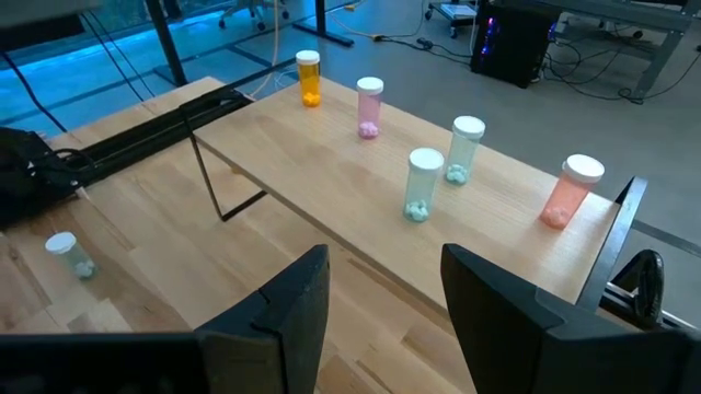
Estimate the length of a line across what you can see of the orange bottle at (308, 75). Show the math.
Actual size ≈ 6.5 cm
Endpoints: (307, 51), (310, 106)
Size in pixels = √((310 − 307)² + (106 − 51)²) = 55 px
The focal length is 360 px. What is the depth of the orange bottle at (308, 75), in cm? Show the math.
Distance from the camera = focal length × actual size ÷ size in pixels = 360 × 6.5 ÷ 55 = 42.5 cm
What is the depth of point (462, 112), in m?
2.350
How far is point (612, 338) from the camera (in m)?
0.045
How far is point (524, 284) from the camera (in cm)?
7.7
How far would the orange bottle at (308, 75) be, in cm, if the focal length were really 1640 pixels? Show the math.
Distance from the camera = focal length × actual size ÷ size in pixels = 1640 × 6.5 ÷ 55 = 193.8 cm
